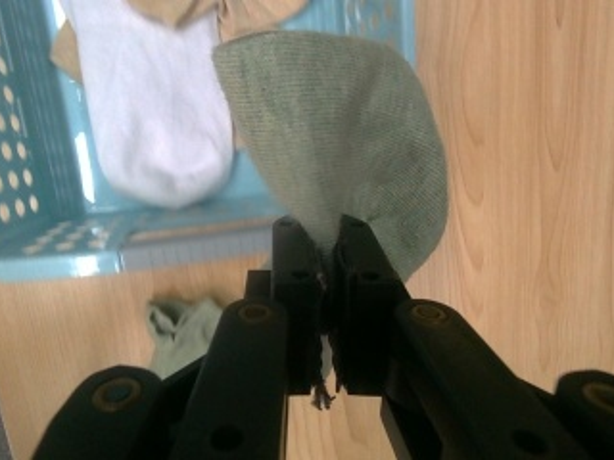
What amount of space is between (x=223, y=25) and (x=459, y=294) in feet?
0.82

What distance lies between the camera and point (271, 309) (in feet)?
0.24

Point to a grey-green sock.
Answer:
(340,135)

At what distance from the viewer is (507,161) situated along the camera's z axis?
312mm

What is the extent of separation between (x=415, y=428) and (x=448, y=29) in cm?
28.0

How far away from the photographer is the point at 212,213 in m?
0.23

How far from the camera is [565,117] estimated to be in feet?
1.03

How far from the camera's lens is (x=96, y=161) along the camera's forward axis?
0.24 m

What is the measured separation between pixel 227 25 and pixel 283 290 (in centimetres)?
20.1

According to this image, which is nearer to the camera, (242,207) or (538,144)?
(242,207)

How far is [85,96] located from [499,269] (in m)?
0.31

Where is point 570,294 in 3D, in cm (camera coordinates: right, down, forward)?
(21.1, 5.2, 35.1)

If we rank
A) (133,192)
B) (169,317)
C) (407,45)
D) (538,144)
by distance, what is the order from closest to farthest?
(407,45) < (133,192) < (169,317) < (538,144)

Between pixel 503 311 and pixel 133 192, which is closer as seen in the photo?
pixel 133 192

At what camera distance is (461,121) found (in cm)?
29.7

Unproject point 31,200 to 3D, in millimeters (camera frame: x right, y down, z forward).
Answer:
(-155, -17, 223)

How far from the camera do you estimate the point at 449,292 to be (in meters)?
0.32

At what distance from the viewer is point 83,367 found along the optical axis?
10.65 inches
